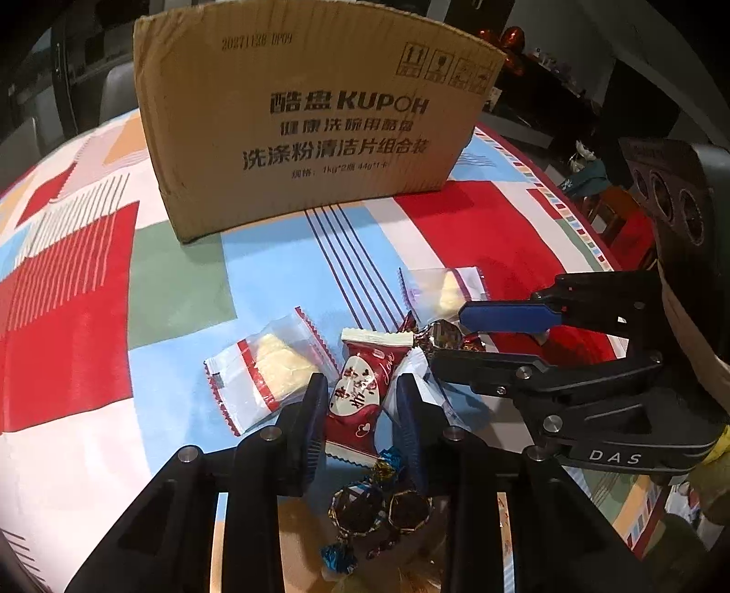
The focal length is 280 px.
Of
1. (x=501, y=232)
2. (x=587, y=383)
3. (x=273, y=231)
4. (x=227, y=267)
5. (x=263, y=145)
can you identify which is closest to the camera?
(x=587, y=383)

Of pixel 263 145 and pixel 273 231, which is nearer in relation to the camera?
pixel 263 145

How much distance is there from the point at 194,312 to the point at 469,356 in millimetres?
145

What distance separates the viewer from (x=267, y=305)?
5.95 inches

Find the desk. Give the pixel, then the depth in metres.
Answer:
(173, 292), 0.141 metres

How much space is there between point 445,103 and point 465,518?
0.708ft

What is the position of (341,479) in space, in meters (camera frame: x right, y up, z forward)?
(-0.010, -0.079, 0.114)

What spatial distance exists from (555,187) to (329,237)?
40.6cm

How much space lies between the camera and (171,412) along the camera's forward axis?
0.110 metres

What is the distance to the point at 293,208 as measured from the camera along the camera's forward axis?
7.29 inches

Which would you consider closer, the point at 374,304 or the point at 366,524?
the point at 366,524

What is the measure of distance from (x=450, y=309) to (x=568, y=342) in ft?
0.403

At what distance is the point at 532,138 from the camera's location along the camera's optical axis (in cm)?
227.5

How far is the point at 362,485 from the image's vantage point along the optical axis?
10.3 centimetres

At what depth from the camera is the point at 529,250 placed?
0.234 m

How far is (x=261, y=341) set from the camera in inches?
5.14

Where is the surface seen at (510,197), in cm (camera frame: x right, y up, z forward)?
(17.8, 13.5, 28.2)

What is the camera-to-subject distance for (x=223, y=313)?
14.3 cm
